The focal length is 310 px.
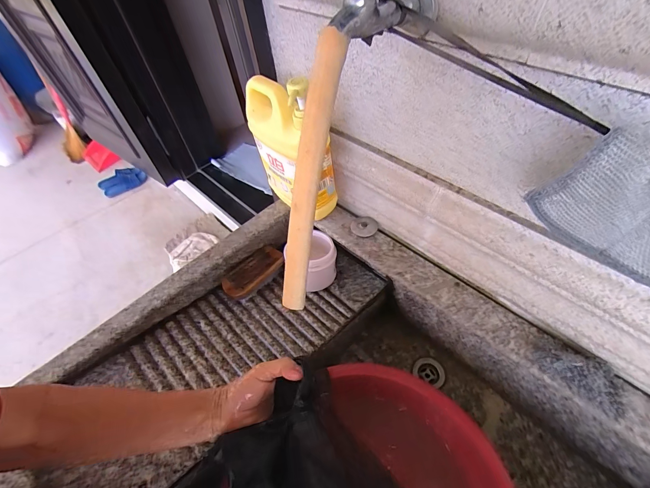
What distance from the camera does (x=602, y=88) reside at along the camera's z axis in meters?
0.239

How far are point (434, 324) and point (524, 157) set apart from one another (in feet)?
1.219

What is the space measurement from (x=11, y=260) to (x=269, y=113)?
193.0 cm

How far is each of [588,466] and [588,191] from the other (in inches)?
20.73

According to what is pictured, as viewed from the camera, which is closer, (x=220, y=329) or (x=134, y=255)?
(x=220, y=329)

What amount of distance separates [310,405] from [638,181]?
324 mm

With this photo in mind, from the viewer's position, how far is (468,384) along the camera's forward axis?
580 mm

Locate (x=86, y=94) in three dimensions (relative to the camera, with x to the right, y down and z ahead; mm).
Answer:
(-1007, -632, 1342)

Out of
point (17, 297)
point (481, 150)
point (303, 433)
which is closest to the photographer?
point (303, 433)

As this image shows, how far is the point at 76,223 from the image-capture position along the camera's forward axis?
1706 millimetres

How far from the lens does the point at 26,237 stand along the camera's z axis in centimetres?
171.2

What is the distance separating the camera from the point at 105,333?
47.0 centimetres

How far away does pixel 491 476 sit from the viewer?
1.309 ft

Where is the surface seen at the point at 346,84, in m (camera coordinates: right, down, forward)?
(0.029, -0.216, 0.426)

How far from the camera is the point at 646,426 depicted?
344 millimetres

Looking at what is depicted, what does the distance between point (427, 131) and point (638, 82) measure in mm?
190

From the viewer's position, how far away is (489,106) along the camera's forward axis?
308 millimetres

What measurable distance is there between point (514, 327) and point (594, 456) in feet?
0.895

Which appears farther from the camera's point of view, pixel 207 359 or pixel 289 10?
pixel 207 359

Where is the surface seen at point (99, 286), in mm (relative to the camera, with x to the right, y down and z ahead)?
(-1080, 203, 1513)

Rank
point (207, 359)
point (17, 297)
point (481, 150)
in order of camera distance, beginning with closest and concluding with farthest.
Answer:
point (481, 150) < point (207, 359) < point (17, 297)

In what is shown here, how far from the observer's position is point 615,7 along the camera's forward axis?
19.7 cm

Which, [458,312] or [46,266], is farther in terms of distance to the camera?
[46,266]
